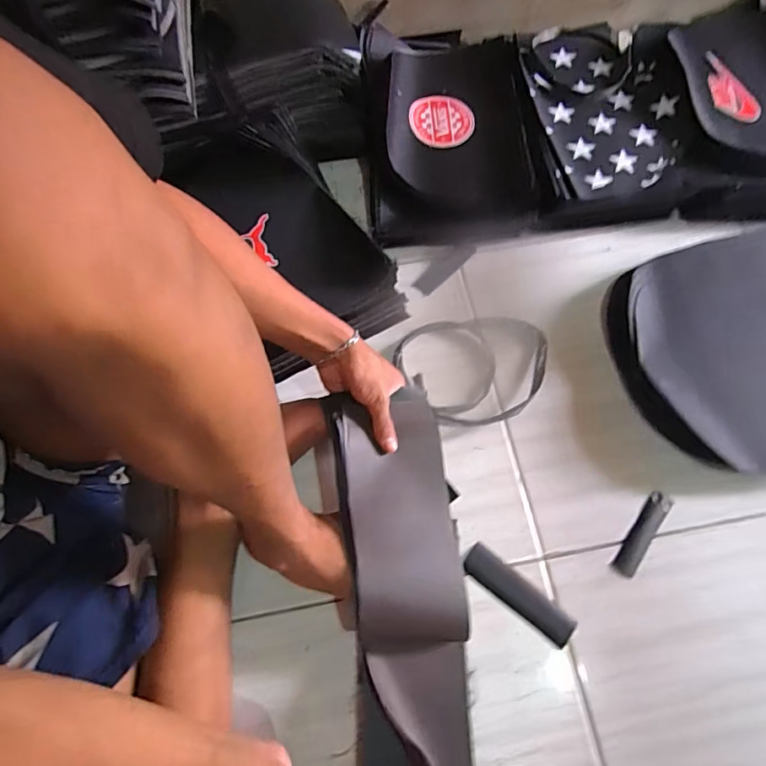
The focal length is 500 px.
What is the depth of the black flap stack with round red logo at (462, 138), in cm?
72.3
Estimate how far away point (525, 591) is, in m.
0.54
